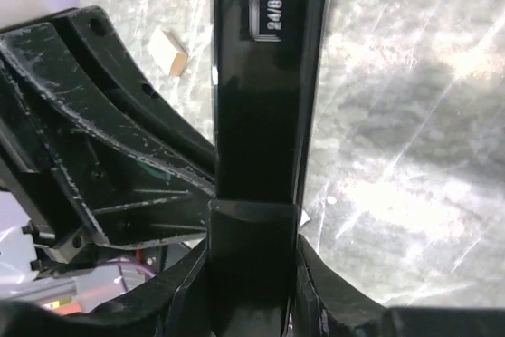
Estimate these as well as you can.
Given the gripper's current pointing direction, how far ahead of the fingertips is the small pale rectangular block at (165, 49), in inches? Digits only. 12.8
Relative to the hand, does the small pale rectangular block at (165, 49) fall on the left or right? left
